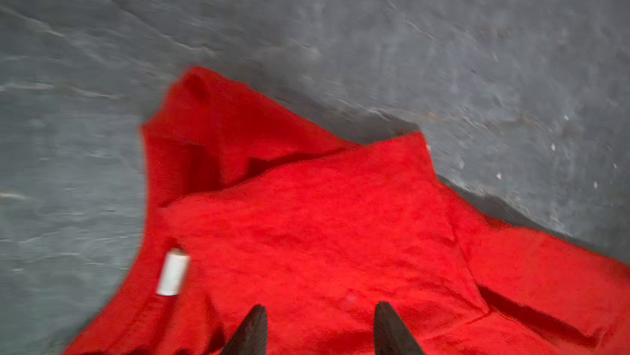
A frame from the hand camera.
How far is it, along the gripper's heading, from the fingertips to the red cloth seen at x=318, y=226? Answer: ~7.0 centimetres.
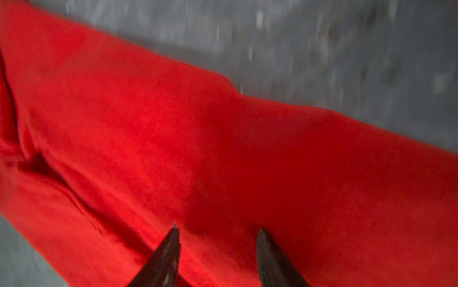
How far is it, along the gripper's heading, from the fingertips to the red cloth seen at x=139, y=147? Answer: ~3.9 centimetres.
